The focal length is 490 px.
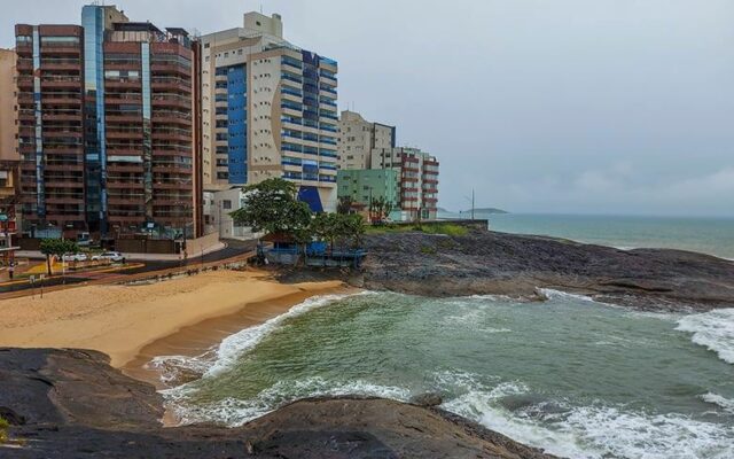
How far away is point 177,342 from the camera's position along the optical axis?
28.9 metres

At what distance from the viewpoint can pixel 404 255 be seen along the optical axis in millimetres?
67000

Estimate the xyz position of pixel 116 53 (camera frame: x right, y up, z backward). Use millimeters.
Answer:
(-37016, 26005, -72250)

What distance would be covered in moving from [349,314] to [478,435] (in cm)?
2272

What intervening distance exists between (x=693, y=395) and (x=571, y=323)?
48.6 ft

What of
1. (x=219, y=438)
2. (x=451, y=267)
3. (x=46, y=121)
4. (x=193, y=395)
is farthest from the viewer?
(x=46, y=121)

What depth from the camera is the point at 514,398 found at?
21.6 meters

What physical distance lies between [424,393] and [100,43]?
74131 millimetres

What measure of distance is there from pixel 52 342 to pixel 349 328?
17.7 metres

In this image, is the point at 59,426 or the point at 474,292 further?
the point at 474,292

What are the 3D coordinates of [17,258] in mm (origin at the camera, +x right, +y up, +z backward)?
(-44870, -3758, -62844)

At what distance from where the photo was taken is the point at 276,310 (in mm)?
40156

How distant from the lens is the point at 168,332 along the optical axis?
30328 mm

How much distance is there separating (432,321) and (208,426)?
23109 mm

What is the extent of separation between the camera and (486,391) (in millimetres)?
22375

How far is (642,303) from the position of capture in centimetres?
4566

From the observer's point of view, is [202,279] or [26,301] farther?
[202,279]

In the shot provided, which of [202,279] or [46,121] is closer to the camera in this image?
[202,279]

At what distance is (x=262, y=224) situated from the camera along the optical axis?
58219 millimetres

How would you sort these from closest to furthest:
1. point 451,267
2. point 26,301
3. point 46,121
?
1. point 26,301
2. point 451,267
3. point 46,121

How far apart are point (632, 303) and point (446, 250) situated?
3240 centimetres

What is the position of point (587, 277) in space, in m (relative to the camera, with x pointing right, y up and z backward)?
(26.69, -5.75, -59.12)

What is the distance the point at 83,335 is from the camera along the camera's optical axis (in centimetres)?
2762
